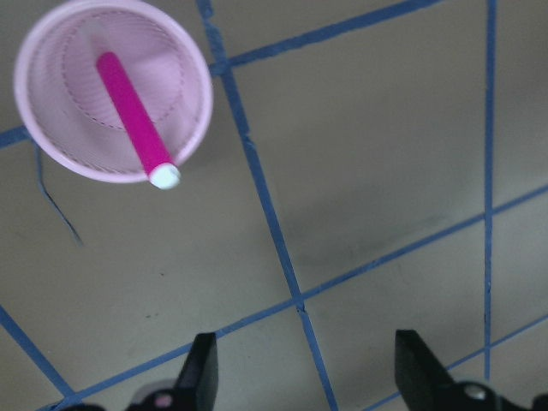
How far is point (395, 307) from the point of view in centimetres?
47.2

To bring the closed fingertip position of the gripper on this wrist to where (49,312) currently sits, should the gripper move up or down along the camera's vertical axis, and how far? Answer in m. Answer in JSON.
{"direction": "down", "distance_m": 0.034}

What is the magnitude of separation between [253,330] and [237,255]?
97 millimetres

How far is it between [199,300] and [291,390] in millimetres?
186

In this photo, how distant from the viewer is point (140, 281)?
1.160 feet

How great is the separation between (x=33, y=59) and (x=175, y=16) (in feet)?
0.391

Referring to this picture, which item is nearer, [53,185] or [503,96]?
[53,185]

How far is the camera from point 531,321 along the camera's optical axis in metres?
0.578

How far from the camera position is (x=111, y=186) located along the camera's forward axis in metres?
0.310

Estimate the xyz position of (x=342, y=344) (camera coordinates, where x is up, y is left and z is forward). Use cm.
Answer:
(-16.5, -7.8, 47.1)

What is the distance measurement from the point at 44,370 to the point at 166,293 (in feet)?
0.429

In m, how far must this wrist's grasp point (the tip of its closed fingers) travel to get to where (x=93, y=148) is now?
0.165

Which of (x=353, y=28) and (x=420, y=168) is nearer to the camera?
(x=353, y=28)

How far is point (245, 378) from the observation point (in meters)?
0.445

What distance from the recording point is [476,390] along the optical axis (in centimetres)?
10.6

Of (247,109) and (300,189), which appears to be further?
(300,189)

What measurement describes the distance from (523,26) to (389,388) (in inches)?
17.86

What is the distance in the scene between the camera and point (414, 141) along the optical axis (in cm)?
38.0

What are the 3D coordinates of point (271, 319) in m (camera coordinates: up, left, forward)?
(-0.121, 0.005, 0.420)

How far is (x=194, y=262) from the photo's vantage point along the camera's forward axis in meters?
0.362

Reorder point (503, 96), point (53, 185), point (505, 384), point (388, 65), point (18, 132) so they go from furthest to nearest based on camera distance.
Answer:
point (505, 384) > point (503, 96) > point (388, 65) > point (53, 185) > point (18, 132)

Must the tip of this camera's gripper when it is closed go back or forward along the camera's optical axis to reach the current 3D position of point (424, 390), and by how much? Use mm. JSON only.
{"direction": "back", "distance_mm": 39}

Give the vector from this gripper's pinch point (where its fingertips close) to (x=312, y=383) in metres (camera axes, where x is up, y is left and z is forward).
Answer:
(-0.158, -0.032, 0.323)

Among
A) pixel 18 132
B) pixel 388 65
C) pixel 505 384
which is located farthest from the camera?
pixel 505 384

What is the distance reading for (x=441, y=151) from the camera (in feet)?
1.293

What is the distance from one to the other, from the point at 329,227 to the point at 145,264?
17.5 cm

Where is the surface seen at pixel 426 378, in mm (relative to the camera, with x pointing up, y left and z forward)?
(-52, -45, 118)
